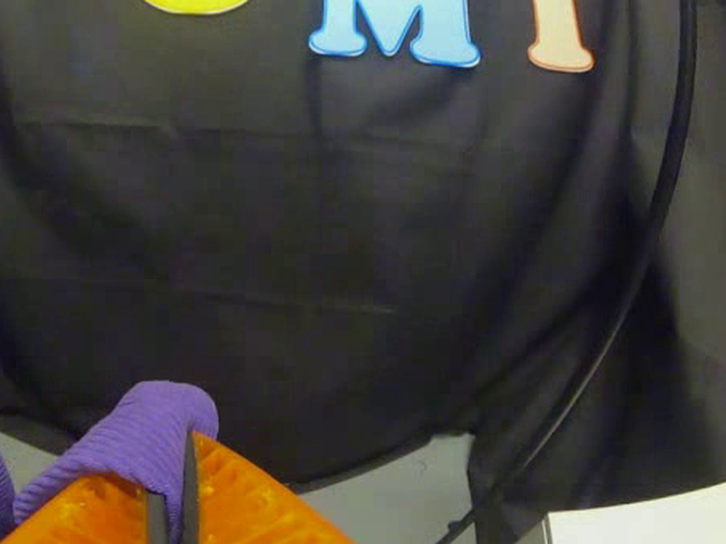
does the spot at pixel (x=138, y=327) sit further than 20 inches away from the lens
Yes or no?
Yes.
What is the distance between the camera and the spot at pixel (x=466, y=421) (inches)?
55.1
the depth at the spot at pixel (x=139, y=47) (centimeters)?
84.3
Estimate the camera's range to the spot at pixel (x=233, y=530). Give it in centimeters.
10.0
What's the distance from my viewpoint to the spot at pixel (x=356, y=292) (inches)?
44.5
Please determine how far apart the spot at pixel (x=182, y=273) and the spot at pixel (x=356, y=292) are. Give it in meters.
0.381
